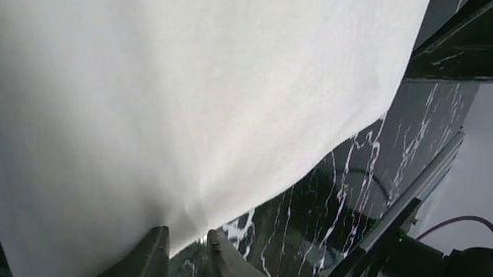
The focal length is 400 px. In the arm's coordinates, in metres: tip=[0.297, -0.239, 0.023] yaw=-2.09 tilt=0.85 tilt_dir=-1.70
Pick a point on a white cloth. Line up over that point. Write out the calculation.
White cloth: pixel (141, 85)
Going straight down, the gripper lands at: (174, 232)
Error right in the picture ~ -0.010 m
Error up in the picture ~ 0.059 m
Picture right, in the arm's axes = (cos(yaw), sin(yaw)) = (cos(-2.09), sin(-2.09)) = (-0.496, -0.868)
Picture up, in the arm's axes = (-sin(yaw), cos(yaw)) = (0.868, -0.496)
Move = error right * picture right + error up * picture up = -0.010 * (-0.496, -0.868) + 0.059 * (0.868, -0.496) = (0.056, -0.021) m
Target = tip + move = (0.297, -0.239) + (0.056, -0.021) = (0.353, -0.260) m
Length of the move = sqrt(0.056**2 + (-0.021)**2) = 0.060 m
Already lined up (within 0.02 m)? 0.060 >= 0.02, so no
